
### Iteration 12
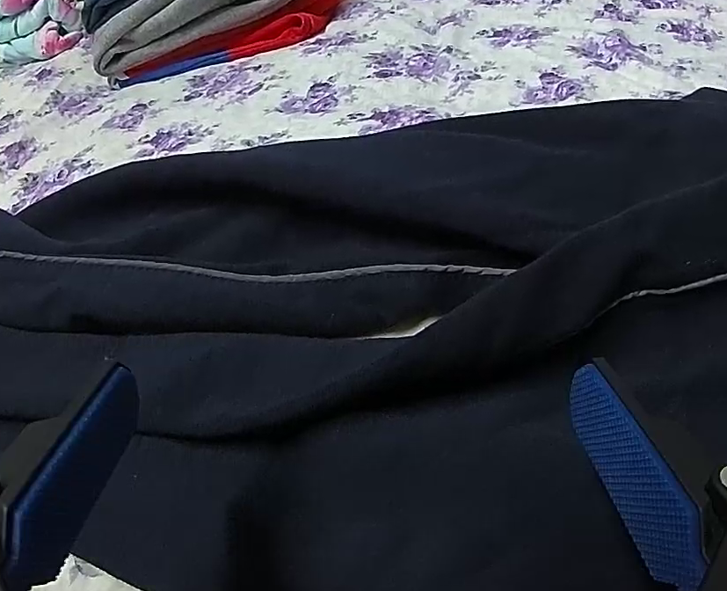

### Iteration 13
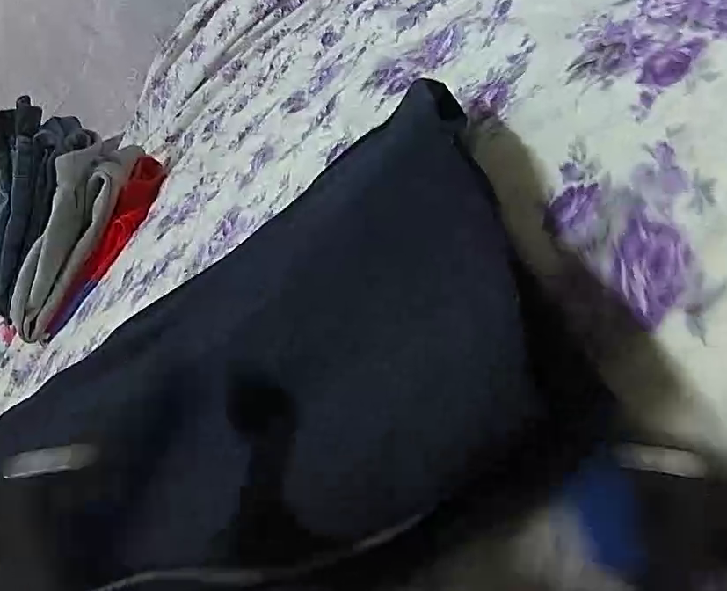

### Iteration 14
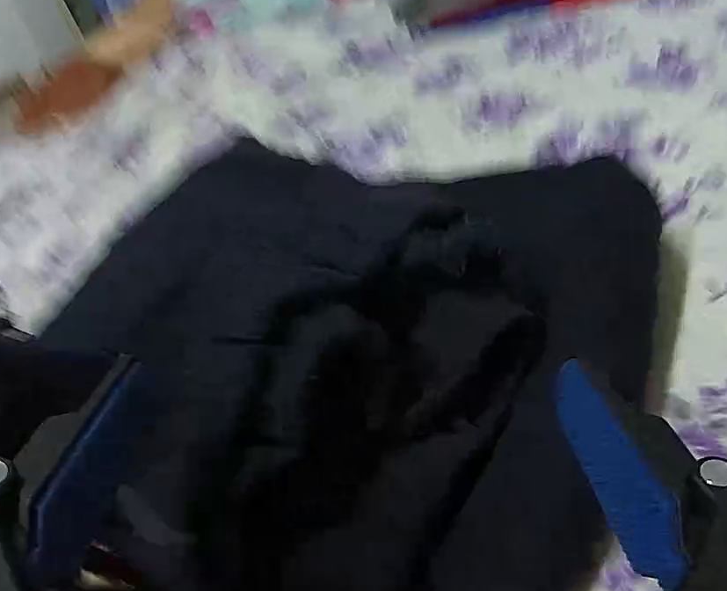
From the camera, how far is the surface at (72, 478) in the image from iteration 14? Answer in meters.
0.074 m
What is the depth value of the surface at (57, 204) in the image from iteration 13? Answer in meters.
0.512 m
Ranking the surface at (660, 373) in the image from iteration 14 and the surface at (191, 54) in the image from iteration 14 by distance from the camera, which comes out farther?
The surface at (191, 54) in the image from iteration 14
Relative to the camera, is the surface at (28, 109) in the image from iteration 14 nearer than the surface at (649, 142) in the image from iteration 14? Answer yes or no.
No
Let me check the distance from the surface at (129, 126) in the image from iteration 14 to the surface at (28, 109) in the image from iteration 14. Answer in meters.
0.508 m
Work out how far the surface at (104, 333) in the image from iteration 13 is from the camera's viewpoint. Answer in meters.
0.364 m
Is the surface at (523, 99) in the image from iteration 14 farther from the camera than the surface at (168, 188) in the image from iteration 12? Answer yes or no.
Yes
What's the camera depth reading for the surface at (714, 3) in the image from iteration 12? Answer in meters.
0.400 m
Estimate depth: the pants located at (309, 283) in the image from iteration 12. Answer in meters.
0.202 m
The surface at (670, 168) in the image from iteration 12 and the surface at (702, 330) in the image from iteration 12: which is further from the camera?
The surface at (670, 168) in the image from iteration 12
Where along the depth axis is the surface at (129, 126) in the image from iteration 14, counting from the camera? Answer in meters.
0.589 m
